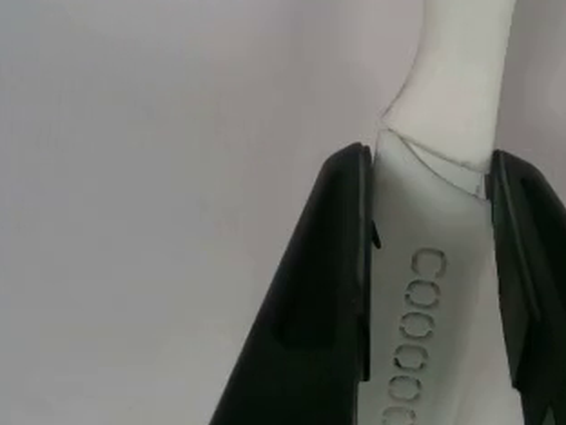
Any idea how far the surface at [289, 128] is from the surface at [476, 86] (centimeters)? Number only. 9.3
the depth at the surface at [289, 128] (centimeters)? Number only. 19.8
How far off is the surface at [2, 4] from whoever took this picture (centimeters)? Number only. 20.7
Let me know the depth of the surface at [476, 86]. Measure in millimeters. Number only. 112
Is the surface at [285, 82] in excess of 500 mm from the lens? no
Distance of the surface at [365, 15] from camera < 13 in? yes
